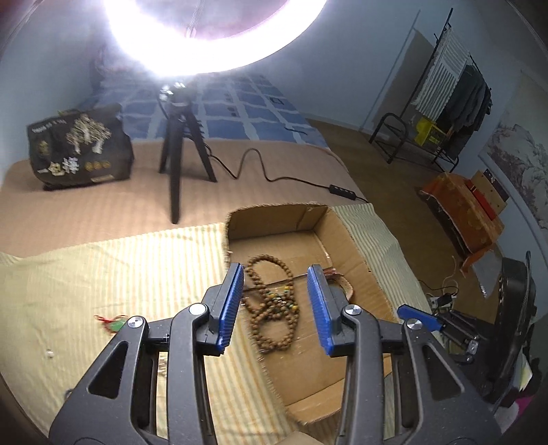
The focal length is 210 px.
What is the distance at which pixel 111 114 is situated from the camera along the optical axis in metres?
0.230

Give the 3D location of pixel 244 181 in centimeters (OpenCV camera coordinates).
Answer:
(-5.7, -6.7, 40.3)

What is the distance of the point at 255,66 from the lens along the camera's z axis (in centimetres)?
121.6

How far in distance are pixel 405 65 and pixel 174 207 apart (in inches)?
88.07

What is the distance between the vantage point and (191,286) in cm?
24.1

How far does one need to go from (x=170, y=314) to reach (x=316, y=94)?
1777 millimetres

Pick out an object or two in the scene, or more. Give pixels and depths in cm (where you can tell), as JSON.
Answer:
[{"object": "open cardboard box", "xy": [353, 249], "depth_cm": 28.1}, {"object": "long brown bead necklace", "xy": [274, 308]}]

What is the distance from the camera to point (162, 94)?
21.5 centimetres

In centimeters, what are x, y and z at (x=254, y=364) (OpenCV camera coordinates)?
(-2.3, 17.0, 19.7)

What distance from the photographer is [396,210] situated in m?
1.108

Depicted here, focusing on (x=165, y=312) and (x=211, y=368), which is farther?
(x=165, y=312)

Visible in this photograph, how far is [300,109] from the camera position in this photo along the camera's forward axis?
5.195 ft

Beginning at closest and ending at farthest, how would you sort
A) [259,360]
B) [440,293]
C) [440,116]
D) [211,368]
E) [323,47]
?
[259,360] < [211,368] < [440,293] < [323,47] < [440,116]

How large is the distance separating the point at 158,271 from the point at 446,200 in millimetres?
1662

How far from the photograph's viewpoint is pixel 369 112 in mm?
1727

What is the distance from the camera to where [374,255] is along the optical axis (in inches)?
13.96

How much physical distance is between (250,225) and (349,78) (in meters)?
1.757

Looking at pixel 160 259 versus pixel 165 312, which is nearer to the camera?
pixel 165 312
